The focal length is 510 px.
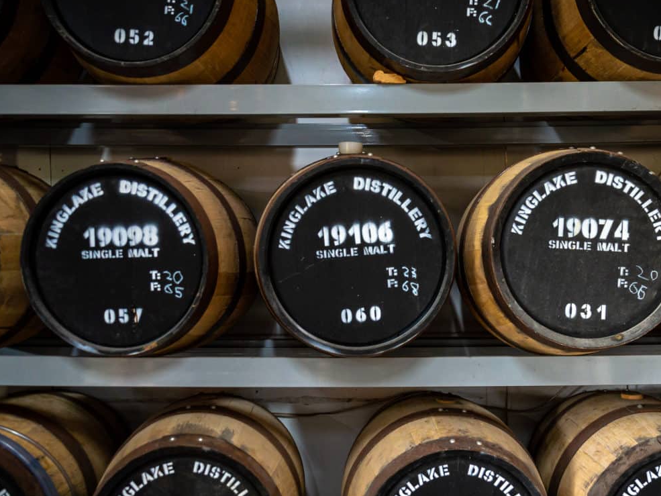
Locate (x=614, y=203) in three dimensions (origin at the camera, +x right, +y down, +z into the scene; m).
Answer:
(0.70, -0.11, 1.24)

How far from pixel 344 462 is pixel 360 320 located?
3.12 ft

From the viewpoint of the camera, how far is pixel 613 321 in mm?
1233

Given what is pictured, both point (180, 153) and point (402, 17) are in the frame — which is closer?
point (402, 17)

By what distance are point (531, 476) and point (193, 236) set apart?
1.05 metres

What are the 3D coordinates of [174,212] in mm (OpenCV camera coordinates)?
(-391, -87, 1317)

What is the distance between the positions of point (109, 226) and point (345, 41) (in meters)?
0.81

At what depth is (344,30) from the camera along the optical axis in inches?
57.2

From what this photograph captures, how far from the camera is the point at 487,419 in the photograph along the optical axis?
1.47 m

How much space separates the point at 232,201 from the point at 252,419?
0.67 metres

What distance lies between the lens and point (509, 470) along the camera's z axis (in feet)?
4.03

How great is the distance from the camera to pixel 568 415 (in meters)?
1.55

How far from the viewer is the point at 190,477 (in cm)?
130

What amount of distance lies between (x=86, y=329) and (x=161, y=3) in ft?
2.82

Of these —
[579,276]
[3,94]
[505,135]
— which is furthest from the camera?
[505,135]

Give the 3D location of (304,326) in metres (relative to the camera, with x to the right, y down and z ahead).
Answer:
(-0.06, 0.20, 1.28)

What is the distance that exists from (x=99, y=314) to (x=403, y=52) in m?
1.03

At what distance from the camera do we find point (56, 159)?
2.00 meters

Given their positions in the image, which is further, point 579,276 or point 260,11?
point 260,11

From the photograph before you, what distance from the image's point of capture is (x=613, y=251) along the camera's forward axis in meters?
1.23

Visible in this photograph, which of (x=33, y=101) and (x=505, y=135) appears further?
(x=505, y=135)

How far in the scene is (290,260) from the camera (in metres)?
1.29

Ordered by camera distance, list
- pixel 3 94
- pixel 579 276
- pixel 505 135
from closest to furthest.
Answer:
pixel 579 276, pixel 3 94, pixel 505 135
